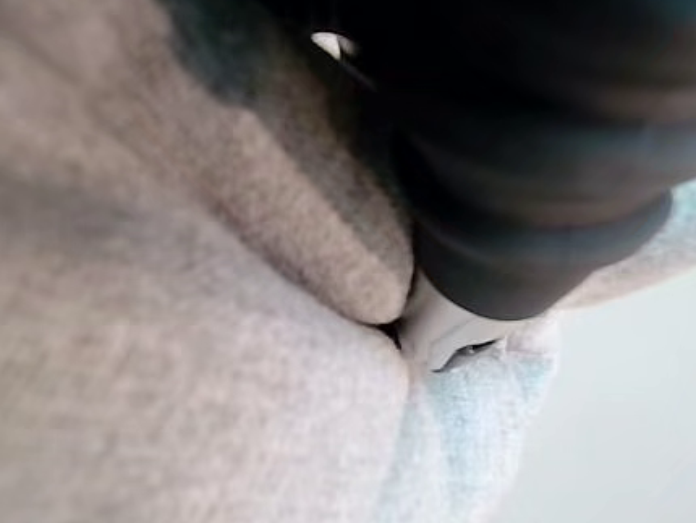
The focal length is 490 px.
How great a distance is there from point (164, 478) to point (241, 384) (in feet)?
0.044

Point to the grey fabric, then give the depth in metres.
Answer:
(63, 395), 0.048 metres

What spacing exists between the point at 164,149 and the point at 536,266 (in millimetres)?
49

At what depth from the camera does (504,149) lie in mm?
55

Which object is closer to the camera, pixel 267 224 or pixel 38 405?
pixel 38 405

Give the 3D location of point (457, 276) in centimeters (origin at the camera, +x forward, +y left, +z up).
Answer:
(6.9, -1.5, -0.2)

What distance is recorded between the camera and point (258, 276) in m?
0.066

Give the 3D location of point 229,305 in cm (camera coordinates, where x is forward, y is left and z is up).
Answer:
(6.1, 1.5, -0.5)

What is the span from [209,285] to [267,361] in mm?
12

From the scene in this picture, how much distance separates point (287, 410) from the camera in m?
0.064

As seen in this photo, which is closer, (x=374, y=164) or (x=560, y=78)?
(x=560, y=78)

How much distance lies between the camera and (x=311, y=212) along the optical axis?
6.9 centimetres

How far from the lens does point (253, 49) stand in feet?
0.217

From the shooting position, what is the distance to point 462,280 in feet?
0.227

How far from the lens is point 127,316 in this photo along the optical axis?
0.052m

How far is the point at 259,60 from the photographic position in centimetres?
6.6
